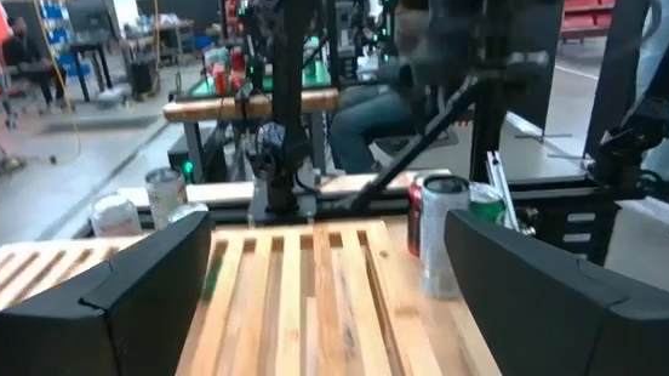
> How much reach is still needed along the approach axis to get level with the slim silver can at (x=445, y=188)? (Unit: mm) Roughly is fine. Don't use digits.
Three hundred forty-eight millimetres.
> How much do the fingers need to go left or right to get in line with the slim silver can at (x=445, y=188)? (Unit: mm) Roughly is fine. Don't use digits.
One hundred seventy-four millimetres right.
